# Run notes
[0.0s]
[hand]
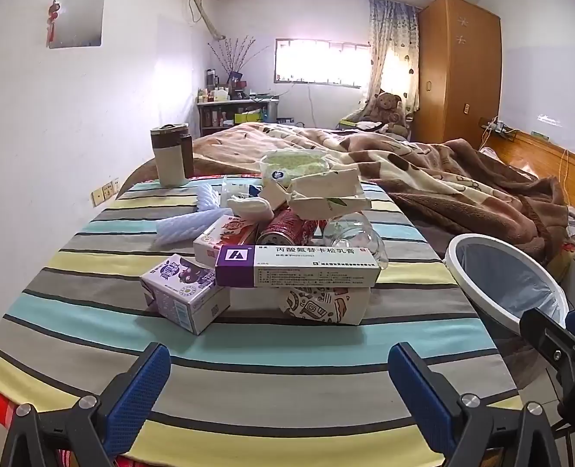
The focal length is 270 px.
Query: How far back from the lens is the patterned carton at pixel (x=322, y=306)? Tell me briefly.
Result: Around 215mm.
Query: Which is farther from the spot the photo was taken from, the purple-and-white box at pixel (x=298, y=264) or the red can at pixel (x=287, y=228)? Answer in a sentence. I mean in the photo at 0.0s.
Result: The more distant is the red can.
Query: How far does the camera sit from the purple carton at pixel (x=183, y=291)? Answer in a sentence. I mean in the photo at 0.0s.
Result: The depth is 200mm.
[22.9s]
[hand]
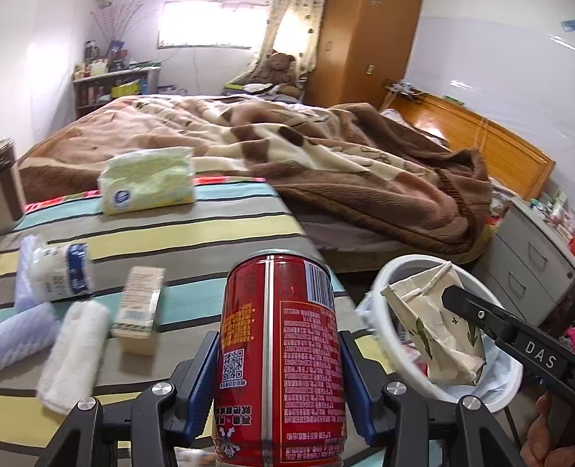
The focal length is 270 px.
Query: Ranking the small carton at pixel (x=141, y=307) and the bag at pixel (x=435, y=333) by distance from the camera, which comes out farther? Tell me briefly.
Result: Looks like the small carton.
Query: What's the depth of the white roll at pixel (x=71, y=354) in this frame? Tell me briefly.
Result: About 134mm.
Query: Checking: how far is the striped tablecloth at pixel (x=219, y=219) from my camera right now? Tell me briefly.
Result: Estimated at 336mm.
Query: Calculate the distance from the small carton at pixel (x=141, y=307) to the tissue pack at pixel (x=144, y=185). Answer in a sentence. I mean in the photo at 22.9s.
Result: It comes to 203mm.
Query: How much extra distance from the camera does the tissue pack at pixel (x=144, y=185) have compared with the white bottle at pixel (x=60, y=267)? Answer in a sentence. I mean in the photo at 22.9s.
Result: I'd say 149mm.
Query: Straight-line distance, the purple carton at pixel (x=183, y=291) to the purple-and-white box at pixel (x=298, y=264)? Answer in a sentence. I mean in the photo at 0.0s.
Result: It's about 95mm.
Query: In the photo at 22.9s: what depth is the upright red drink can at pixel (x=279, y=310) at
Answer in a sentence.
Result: The upright red drink can at pixel (x=279, y=310) sits about 89mm away.
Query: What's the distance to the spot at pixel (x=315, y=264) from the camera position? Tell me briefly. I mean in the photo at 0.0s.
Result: 206mm.
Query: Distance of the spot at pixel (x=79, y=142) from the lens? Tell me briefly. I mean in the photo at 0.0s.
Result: 1023mm from the camera.
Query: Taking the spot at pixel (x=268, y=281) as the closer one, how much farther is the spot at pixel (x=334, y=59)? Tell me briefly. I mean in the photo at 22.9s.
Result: Looks like 1737mm.
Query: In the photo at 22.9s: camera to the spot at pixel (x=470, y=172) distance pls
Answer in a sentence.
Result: That's 827mm.
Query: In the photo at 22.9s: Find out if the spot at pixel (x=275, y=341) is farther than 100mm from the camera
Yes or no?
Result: No
